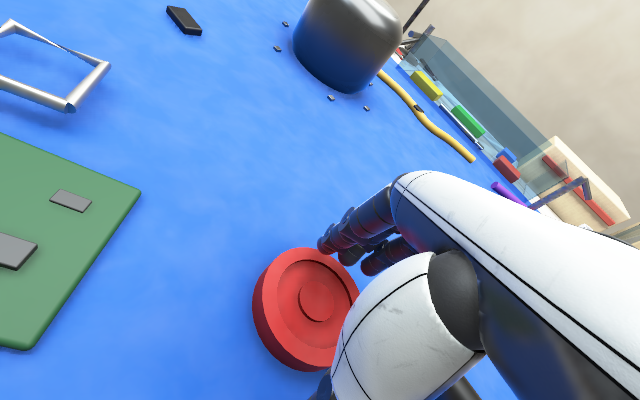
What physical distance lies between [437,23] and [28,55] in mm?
2786

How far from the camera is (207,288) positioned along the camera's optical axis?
0.246 meters

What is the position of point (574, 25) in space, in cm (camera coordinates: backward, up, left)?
(-198.2, 114.8, -167.4)

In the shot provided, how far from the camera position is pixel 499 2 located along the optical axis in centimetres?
216.6

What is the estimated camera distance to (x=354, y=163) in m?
0.483

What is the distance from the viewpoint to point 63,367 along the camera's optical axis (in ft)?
0.577

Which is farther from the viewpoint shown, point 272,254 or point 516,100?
point 516,100

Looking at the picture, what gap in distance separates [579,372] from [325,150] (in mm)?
415

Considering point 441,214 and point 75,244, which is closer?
point 441,214

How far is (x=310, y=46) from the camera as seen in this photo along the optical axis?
0.554 m

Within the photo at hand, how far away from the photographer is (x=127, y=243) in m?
0.233

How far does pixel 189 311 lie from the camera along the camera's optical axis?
0.229 m

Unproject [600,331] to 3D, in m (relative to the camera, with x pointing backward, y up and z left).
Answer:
(-0.061, -0.027, -0.057)

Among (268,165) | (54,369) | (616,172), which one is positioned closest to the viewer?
(54,369)

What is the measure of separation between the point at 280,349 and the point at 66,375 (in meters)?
0.131

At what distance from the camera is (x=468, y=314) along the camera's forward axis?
88 mm

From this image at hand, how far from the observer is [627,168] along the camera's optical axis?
2047 mm

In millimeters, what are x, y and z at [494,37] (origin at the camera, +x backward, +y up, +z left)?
(-2245, 1210, -1300)

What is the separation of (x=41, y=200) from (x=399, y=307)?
0.824ft

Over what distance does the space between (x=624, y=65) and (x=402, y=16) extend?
61.42 inches

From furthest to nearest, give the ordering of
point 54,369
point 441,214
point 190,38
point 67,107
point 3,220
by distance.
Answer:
point 190,38 → point 67,107 → point 3,220 → point 54,369 → point 441,214

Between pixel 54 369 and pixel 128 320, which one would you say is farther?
pixel 128 320

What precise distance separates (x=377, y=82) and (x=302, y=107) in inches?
14.21
